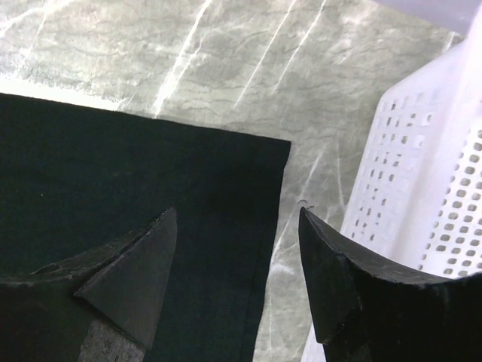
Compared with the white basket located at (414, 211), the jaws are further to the left in the image.
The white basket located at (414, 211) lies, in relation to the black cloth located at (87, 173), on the right side of it in the image.
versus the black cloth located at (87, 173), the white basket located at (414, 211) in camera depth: closer
